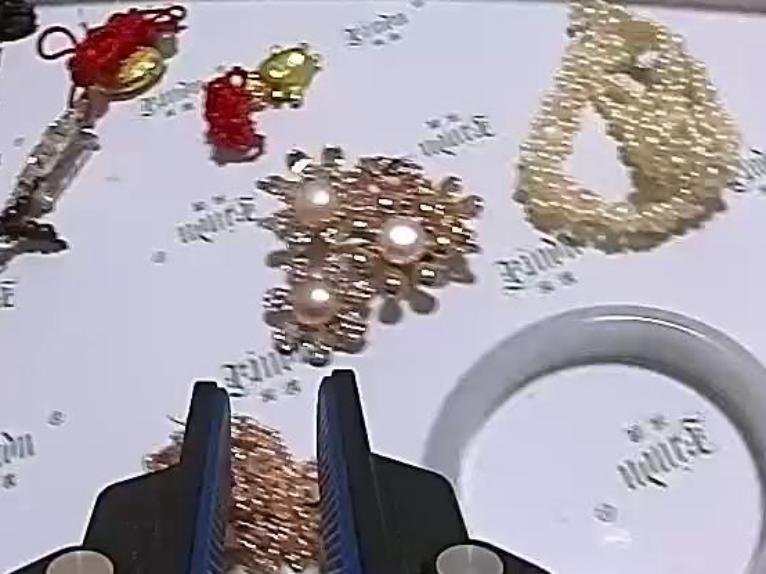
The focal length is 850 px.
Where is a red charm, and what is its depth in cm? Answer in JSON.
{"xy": [228, 103], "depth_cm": 20.4}
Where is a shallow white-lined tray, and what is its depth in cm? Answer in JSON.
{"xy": [58, 371], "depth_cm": 17.1}
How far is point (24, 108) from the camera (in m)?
0.236
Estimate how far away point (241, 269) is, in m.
0.182
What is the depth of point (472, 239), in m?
0.170
